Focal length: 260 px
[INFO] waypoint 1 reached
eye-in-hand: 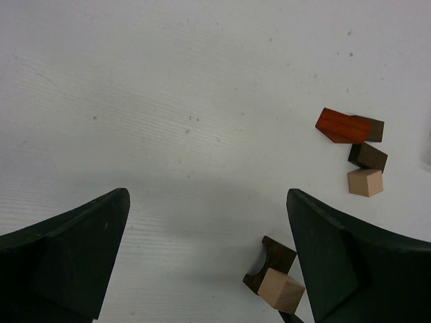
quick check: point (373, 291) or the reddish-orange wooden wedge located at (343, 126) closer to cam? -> Point (373, 291) is closest.
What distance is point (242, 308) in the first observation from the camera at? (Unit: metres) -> Depth: 0.309 meters.
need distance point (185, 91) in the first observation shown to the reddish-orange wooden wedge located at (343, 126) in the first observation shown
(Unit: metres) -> Straight line: 0.199 meters.
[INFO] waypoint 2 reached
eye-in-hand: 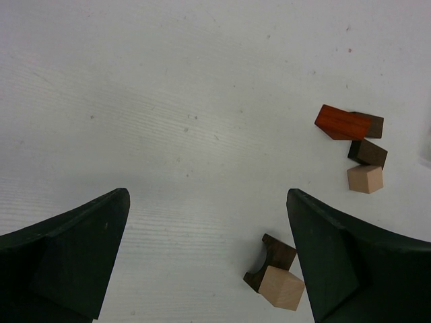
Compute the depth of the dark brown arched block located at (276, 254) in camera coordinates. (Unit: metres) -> 0.292 meters, roughly.
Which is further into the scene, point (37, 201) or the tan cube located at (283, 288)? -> The tan cube located at (283, 288), I'd say.
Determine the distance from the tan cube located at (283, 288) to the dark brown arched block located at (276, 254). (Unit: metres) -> I get 0.041 meters.
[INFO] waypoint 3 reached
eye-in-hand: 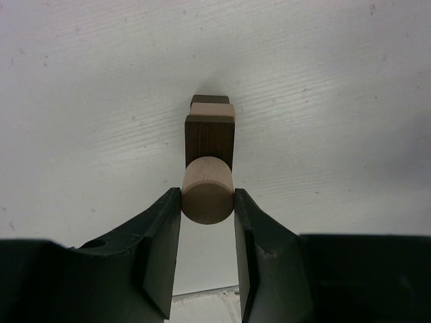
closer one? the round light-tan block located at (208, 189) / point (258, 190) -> The round light-tan block located at (208, 189).
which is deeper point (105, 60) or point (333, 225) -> It's point (333, 225).
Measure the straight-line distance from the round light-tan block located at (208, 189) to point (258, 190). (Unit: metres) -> Approximately 0.137 meters.
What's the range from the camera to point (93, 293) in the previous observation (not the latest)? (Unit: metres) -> Close to 0.109 meters.
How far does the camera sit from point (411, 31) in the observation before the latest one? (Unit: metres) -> 0.399 meters, roughly.
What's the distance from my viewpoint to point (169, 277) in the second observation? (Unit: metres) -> Point (169, 277) in the second observation sits about 0.267 meters away.
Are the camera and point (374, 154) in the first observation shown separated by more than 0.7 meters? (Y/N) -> N.
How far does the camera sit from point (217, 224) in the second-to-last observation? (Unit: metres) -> The camera is 0.285 meters from point (217, 224) in the second-to-last observation.
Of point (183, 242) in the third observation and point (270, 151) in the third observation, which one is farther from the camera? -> Point (183, 242) in the third observation is farther.
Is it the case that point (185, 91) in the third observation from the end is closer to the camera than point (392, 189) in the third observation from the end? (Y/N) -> Y.
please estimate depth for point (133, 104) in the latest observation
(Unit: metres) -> 0.224 meters, roughly.
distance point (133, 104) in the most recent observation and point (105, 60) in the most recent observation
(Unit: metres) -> About 0.039 meters.
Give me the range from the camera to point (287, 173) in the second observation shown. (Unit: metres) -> I'd say 0.321 meters.
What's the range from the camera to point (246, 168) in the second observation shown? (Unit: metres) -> Close to 0.295 meters.
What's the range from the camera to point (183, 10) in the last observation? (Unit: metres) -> Estimated at 0.194 meters.
